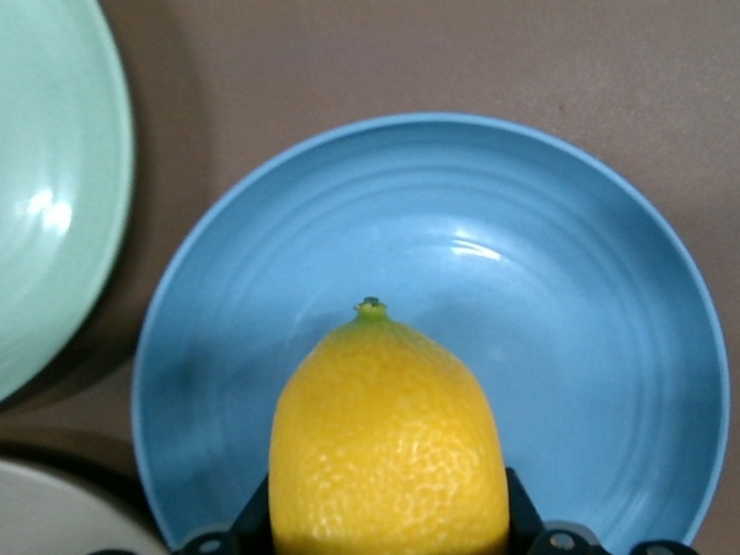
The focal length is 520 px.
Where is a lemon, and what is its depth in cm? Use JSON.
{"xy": [388, 487], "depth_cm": 10.2}
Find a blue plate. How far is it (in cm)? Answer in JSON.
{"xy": [500, 242], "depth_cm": 17.1}
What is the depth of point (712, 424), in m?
0.169
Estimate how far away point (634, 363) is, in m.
0.173
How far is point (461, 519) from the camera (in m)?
0.105
